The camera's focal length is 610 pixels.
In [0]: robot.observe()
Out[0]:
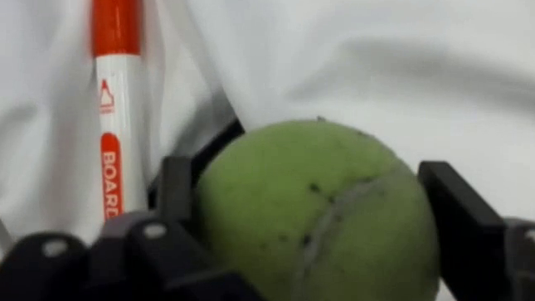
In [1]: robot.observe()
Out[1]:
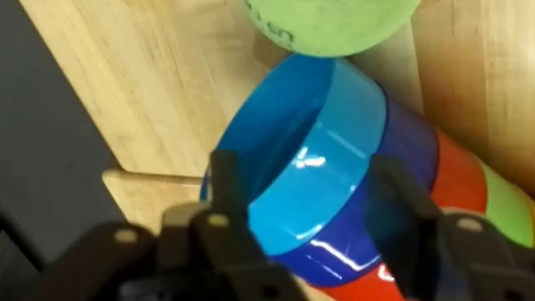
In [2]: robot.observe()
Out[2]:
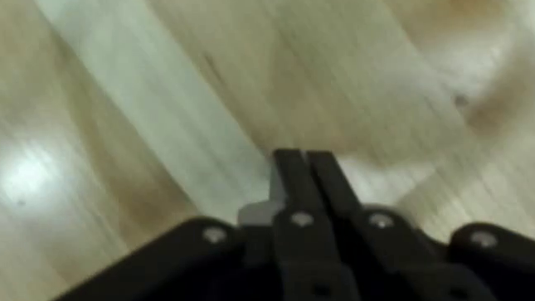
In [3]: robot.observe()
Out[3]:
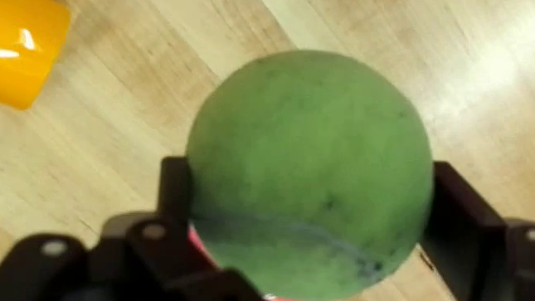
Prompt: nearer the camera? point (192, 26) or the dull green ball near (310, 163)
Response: Comparing point (192, 26) and the dull green ball near (310, 163), the smaller distance from the camera belongs to the dull green ball near (310, 163).

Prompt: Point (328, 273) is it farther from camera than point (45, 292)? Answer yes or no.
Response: Yes.

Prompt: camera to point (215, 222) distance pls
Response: The depth of point (215, 222) is 0.151 meters.

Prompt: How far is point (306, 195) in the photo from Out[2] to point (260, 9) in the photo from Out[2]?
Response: In the real scene, point (306, 195) in the photo from Out[2] and point (260, 9) in the photo from Out[2] are separated by 0.062 meters, point to point.

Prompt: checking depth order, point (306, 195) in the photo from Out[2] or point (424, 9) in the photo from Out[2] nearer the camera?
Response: In the comparison between point (306, 195) in the photo from Out[2] and point (424, 9) in the photo from Out[2], the closer to the camera is point (306, 195) in the photo from Out[2].

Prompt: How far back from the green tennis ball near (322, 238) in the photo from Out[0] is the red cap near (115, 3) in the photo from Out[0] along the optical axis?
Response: Relative to the camera, the red cap near (115, 3) in the photo from Out[0] is deeper than the green tennis ball near (322, 238) in the photo from Out[0] by 0.067 meters.

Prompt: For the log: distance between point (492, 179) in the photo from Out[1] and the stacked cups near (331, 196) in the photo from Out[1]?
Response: As the crow flies, point (492, 179) in the photo from Out[1] to the stacked cups near (331, 196) in the photo from Out[1] is 0.080 meters.

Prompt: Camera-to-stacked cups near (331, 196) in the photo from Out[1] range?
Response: Looking through the camera, the stacked cups near (331, 196) in the photo from Out[1] is about 0.216 meters away.

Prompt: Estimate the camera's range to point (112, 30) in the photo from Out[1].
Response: The image puts point (112, 30) in the photo from Out[1] at a depth of 0.315 meters.

